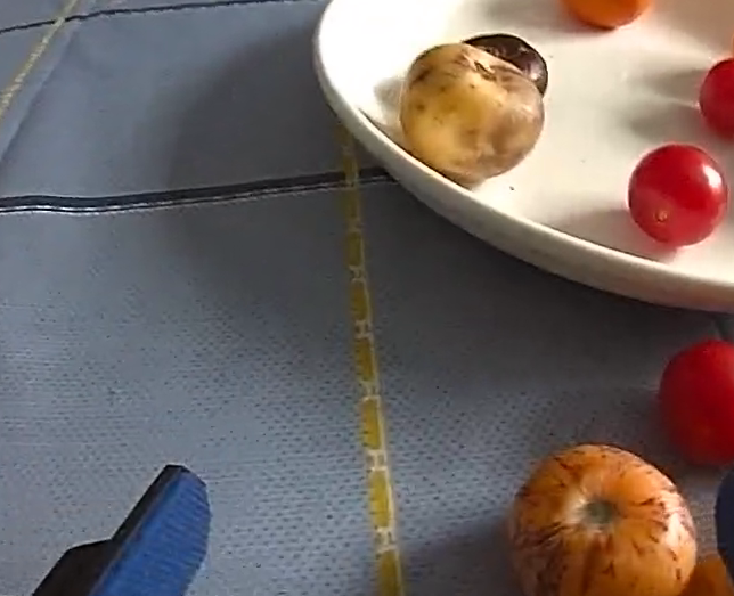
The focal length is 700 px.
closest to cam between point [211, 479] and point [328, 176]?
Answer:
point [211, 479]
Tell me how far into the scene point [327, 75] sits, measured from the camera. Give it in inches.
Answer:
roughly 8.5 inches
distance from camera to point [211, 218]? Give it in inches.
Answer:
roughly 8.9 inches
